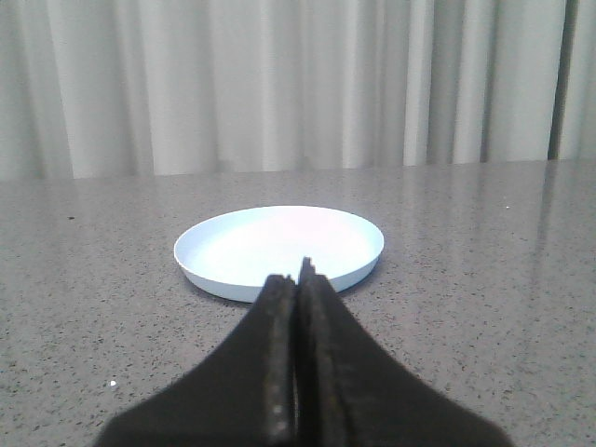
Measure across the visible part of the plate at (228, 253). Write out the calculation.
True span ≈ 17.6 cm
Opposite edges: (179, 264), (383, 238)
Apparent span = √((383 - 179)² + (264 - 238)²) = 206 px
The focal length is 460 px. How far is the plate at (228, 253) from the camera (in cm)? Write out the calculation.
Distance = focal length · true span / apparent span = 460 · 17.6 / 206 = 39.3 cm
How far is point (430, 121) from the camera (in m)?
0.761
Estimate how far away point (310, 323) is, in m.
0.095
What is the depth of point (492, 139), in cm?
79.4
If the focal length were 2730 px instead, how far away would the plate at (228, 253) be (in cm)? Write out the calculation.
Distance = focal length · true span / apparent span = 2730 · 17.6 / 206 = 233.2 cm
